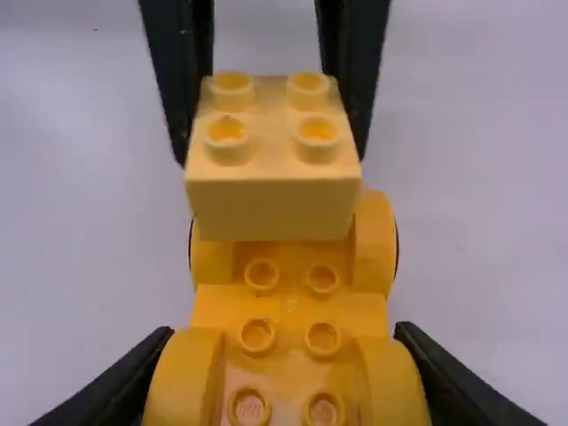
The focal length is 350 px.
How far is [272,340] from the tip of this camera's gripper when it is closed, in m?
0.017

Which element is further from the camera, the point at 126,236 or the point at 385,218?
the point at 126,236

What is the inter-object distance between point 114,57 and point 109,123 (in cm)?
6.6

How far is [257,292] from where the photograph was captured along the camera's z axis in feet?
0.294

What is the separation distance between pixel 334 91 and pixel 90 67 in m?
0.185

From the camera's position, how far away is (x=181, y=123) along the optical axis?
0.235 ft

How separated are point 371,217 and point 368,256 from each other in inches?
0.41

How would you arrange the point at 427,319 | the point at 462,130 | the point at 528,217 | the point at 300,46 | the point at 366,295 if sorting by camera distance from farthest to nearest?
the point at 300,46
the point at 462,130
the point at 528,217
the point at 427,319
the point at 366,295

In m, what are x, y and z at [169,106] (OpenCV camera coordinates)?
(-0.024, -0.022, 0.071)

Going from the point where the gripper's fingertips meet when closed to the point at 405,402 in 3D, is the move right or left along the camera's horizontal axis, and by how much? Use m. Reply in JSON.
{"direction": "right", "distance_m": 0.022}

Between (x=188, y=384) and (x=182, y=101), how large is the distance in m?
0.056

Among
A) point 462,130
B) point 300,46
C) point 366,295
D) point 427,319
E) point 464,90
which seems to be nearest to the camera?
point 366,295

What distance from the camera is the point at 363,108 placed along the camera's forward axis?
7.5cm

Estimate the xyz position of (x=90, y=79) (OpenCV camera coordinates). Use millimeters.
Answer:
(-108, -77, 192)

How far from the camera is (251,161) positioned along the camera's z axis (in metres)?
0.064

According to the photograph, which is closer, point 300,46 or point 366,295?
point 366,295

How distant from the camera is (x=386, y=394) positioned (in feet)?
0.217

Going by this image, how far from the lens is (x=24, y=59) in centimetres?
20.4

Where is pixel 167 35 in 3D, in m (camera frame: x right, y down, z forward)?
(-0.023, -0.035, 0.067)

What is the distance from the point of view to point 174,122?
72 mm

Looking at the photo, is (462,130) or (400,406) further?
(462,130)

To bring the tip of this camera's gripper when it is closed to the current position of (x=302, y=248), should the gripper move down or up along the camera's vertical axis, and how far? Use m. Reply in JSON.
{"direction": "up", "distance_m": 0.026}

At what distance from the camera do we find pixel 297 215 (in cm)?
6.9

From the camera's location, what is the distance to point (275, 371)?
0.258 ft

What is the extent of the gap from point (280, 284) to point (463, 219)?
0.087 meters

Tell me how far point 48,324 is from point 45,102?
0.126 meters

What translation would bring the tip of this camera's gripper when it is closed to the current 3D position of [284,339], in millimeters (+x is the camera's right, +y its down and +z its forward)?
(-1, -6, -12)
